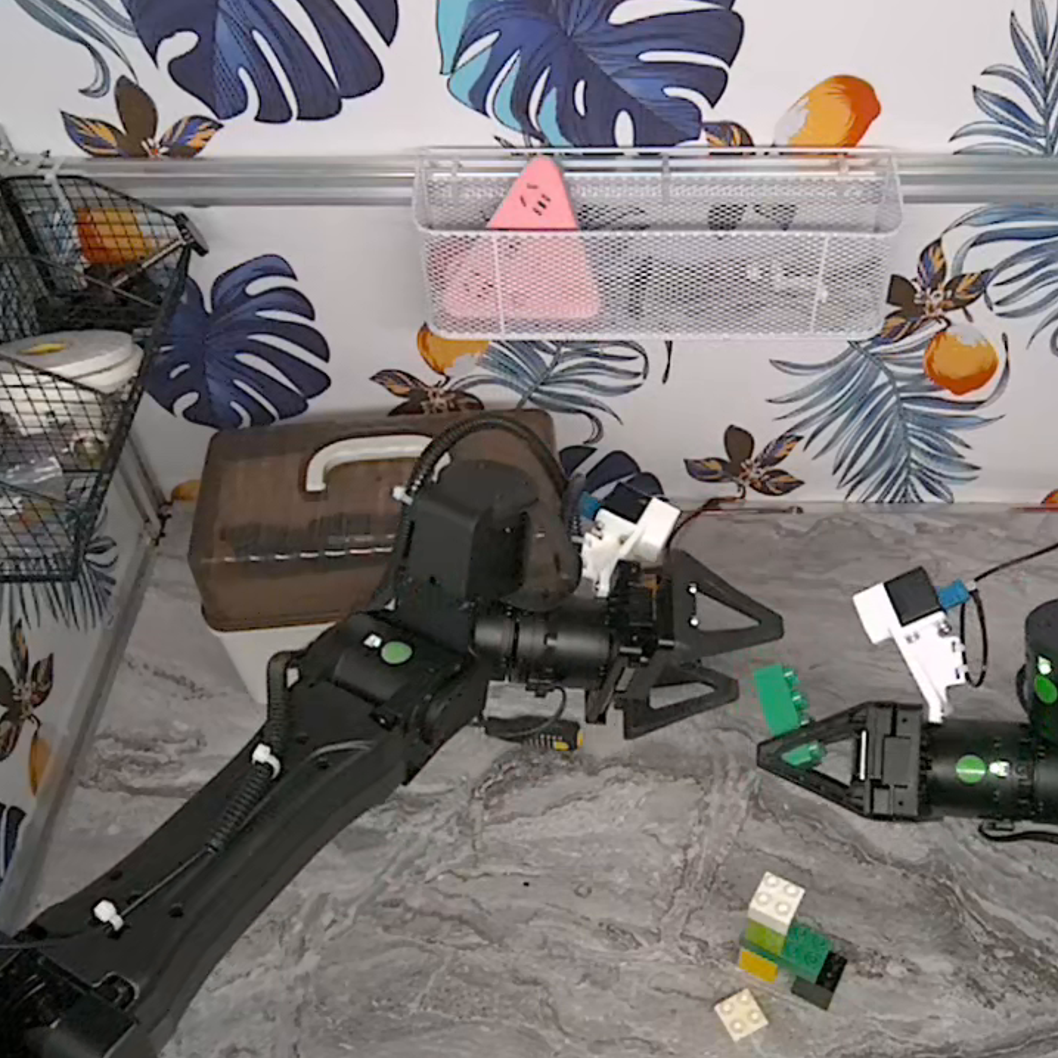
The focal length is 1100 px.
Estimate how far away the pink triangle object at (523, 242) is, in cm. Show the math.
Actual span ≈ 11.9 cm
Edge pixels: (523, 168), (523, 317)
Apparent span = 317 − 168 = 149 px
Depth = focal length × actual span ÷ apparent span = 1100 × 11.9 ÷ 149 = 87.9 cm
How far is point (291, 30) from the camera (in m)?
0.871
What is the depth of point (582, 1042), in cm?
87.0
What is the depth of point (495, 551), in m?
0.598
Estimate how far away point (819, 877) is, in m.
0.963
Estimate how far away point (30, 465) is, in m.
0.861
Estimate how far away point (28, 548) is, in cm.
78.2
